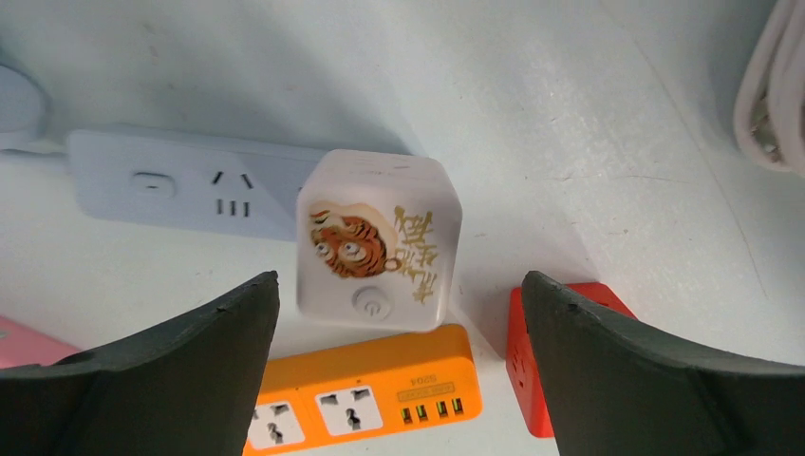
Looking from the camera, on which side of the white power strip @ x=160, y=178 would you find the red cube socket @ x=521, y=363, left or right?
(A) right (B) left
(A)
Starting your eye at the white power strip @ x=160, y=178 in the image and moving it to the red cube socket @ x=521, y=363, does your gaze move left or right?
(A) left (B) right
(B)
